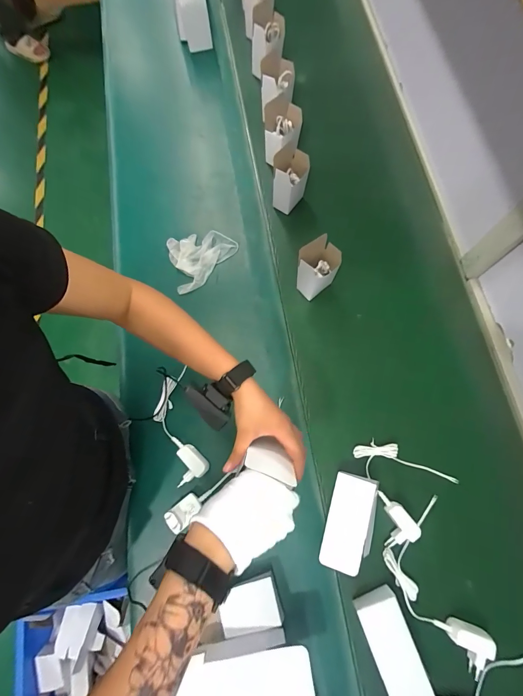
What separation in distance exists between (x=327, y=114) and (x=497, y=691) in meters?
1.164

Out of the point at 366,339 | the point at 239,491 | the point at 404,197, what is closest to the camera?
the point at 239,491

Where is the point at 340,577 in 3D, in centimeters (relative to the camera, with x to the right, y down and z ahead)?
(13.5, 39.2, 56.4)

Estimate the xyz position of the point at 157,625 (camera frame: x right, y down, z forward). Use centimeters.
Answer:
(-8.3, 22.2, 26.4)

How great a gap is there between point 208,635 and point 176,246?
0.728 meters

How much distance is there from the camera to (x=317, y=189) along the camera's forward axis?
0.959m

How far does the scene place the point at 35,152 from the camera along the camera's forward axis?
1991mm

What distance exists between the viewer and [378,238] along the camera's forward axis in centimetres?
100.1

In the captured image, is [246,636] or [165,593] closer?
[165,593]

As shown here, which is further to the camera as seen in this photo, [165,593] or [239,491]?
[239,491]

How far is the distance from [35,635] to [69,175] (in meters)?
2.243

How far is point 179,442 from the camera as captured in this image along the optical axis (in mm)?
602

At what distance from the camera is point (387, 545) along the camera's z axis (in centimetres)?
55.6

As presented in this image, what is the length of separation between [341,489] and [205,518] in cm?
32.6

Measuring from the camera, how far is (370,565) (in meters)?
0.560

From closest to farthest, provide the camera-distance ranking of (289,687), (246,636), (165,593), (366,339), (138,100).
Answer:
(165,593) < (289,687) < (246,636) < (366,339) < (138,100)

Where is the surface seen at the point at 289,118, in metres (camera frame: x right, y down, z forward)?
(0.063, -0.506, 0.726)

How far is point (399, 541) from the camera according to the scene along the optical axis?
55.0 cm

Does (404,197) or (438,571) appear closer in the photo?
(438,571)

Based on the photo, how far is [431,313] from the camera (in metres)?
0.747

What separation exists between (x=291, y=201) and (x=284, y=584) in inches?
29.87

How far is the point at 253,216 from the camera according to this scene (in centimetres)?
74.6

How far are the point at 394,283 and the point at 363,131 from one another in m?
0.372
